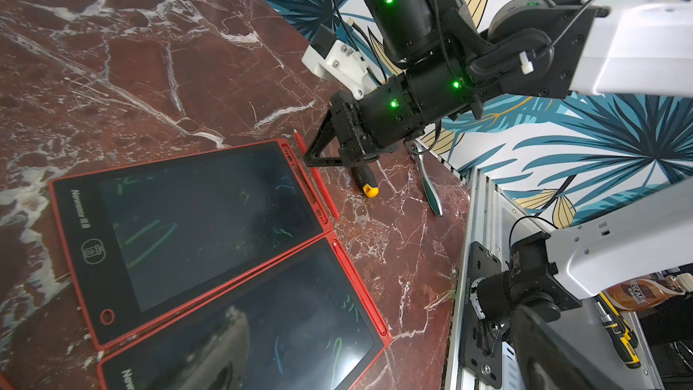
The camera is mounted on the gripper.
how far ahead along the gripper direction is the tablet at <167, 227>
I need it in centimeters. 14.3
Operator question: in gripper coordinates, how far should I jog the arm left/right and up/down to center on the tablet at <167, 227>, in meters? left by 0.205; down by 0.076
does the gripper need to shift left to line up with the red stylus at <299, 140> Yes
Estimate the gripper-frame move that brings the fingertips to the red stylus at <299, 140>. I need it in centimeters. left by 12.1; down by 6.0; forward by 31.7
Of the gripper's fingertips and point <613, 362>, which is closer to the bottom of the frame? Point <613, 362>
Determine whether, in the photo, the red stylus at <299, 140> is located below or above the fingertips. Above
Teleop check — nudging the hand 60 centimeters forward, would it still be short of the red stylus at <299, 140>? No
